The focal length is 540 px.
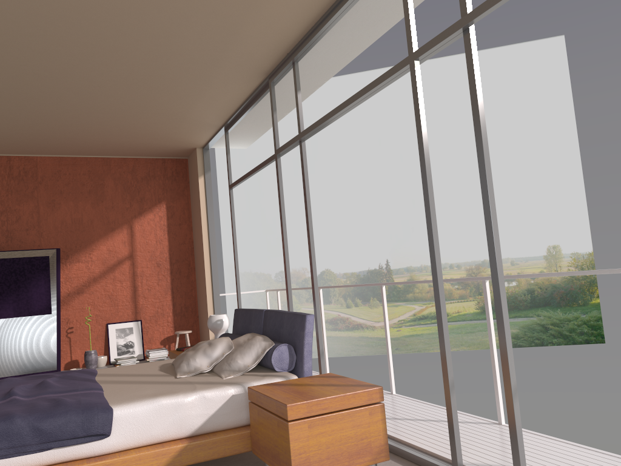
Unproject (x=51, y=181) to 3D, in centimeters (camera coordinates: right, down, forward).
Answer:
(-351, -69, 727)

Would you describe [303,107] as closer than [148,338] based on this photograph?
No

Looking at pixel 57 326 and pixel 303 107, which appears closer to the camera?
pixel 57 326

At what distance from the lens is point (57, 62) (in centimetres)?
449

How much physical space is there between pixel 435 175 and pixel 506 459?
69.3ft

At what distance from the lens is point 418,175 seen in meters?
23.5

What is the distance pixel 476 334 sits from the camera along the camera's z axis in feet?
73.8

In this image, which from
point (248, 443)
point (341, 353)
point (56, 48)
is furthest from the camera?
point (341, 353)

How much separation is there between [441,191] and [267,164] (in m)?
18.8

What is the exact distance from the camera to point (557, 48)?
22.4 meters

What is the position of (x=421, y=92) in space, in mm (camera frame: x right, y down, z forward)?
(638, -810, 3101)

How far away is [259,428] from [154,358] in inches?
173

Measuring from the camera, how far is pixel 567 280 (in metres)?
21.7

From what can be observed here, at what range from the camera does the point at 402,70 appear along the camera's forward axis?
10.6 ft

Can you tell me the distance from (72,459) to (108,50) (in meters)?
3.10

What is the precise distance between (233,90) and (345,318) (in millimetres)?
19355

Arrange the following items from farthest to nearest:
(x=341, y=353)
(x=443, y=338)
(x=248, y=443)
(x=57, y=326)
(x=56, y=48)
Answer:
(x=341, y=353), (x=57, y=326), (x=56, y=48), (x=248, y=443), (x=443, y=338)

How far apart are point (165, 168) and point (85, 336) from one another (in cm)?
259

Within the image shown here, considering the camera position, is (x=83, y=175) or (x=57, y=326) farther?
(x=83, y=175)

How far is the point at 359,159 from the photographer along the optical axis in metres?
24.3

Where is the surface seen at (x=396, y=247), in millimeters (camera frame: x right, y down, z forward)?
(3763, 652, 23584)

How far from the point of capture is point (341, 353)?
23917mm

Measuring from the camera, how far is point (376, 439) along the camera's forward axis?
2845 millimetres
